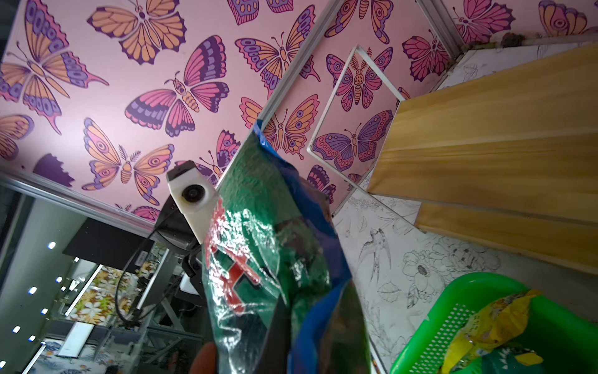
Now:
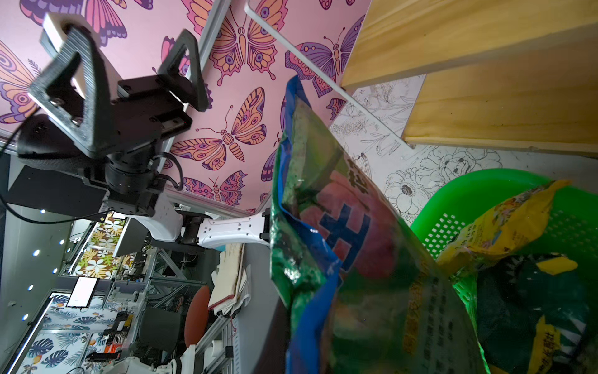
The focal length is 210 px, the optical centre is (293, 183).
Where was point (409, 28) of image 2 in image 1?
[420, 166]
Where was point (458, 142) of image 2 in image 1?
[463, 237]
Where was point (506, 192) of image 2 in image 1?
[503, 293]
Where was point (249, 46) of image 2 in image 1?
[285, 136]
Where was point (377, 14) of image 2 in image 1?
[394, 144]
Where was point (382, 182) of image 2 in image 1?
[399, 259]
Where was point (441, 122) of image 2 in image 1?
[447, 217]
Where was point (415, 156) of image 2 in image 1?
[428, 241]
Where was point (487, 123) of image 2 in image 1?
[484, 226]
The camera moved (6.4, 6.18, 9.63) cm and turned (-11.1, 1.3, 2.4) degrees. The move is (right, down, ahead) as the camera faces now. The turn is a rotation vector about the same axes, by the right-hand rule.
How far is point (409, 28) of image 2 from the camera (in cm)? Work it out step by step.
Same point in image 1: (420, 166)
Lens distortion: small, but non-square pixels can throw off triangulation
Estimated depth ≈ 23.2 cm
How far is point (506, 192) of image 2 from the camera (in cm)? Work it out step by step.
Same point in image 1: (503, 293)
Lens distortion: small, but non-square pixels can throw off triangulation
Estimated depth ≈ 22.2 cm
